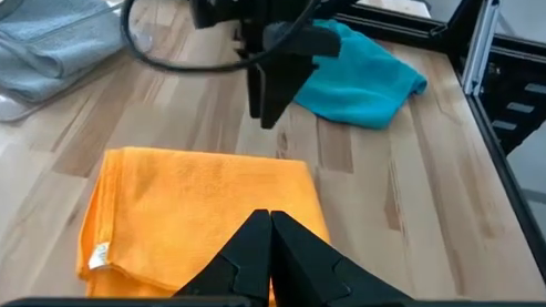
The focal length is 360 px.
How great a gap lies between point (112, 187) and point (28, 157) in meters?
0.106

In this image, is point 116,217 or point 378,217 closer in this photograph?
point 116,217

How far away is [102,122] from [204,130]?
10.8 centimetres

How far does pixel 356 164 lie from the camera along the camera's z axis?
40.3 centimetres

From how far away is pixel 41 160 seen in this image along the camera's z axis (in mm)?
322

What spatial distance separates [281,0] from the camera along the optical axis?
28.0cm

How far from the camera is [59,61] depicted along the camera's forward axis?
1.213 feet

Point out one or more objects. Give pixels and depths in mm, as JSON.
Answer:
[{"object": "orange towel", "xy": [196, 218], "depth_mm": 299}, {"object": "teal towel", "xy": [362, 74], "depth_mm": 487}]

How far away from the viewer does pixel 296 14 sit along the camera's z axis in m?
0.284

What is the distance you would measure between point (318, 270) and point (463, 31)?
2.039 feet

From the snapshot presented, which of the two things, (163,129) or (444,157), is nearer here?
(163,129)

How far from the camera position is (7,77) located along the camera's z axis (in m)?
0.373

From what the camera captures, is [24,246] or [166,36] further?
[166,36]

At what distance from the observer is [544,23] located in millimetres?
2898

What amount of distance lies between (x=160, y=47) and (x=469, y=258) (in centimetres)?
43.3

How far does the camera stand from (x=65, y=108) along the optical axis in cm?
37.1

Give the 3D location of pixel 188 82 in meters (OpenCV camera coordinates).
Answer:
(-0.104, -0.087, 0.438)

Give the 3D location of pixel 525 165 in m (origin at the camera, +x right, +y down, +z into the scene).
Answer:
(1.170, 0.059, 1.759)
